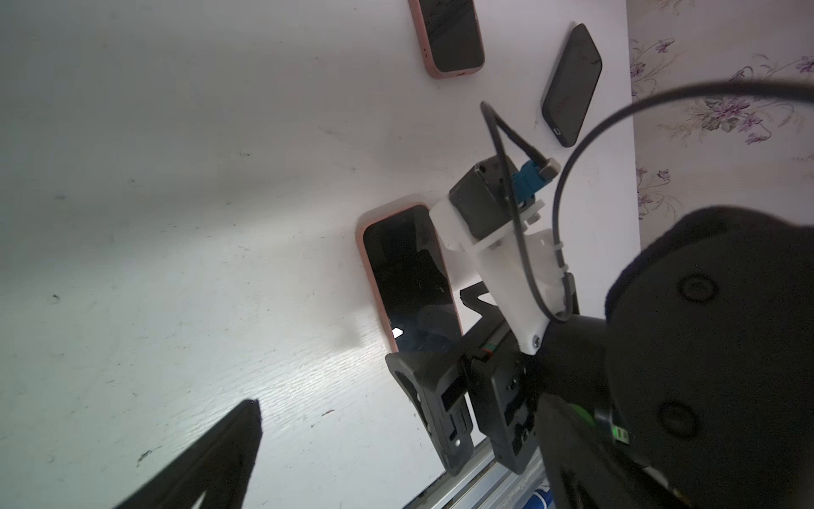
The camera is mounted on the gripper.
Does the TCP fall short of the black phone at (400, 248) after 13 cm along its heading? Yep
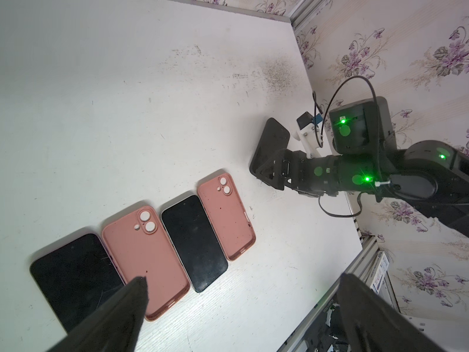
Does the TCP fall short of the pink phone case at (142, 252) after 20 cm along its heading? Nope
